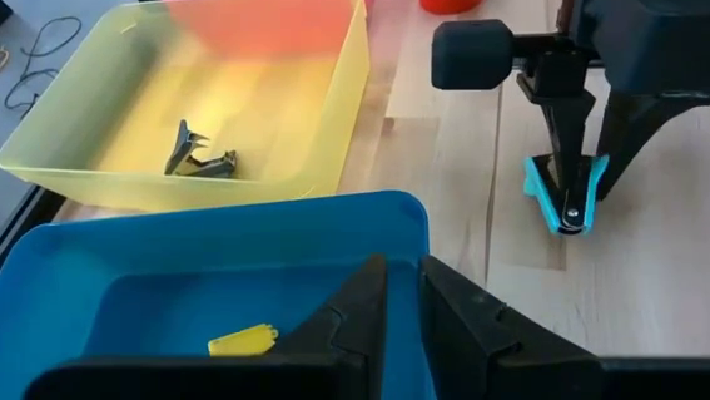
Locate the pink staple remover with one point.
Not found.
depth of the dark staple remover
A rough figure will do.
308mm.
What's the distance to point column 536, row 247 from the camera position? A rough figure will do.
235mm.
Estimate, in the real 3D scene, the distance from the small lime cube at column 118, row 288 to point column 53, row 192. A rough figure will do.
Not found.
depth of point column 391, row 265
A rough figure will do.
252mm.
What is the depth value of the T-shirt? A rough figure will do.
Not found.
